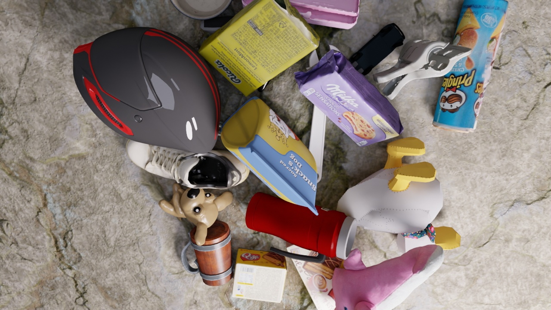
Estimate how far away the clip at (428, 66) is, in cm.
67.8
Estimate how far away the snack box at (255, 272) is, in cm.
83.5
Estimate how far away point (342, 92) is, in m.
0.670
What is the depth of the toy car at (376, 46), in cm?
71.6
